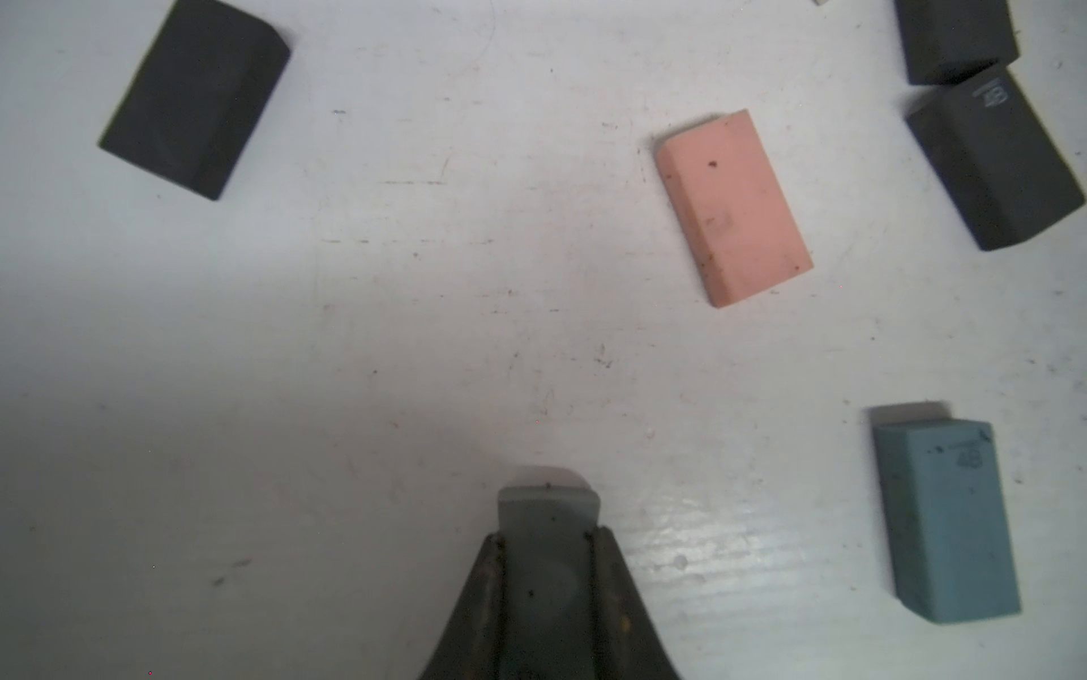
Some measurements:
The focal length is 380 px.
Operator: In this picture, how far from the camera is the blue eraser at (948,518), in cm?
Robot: 9.5
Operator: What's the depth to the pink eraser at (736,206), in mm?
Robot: 98
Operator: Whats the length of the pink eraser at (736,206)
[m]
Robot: 0.043
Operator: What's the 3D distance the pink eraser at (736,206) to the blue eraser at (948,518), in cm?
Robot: 9.0
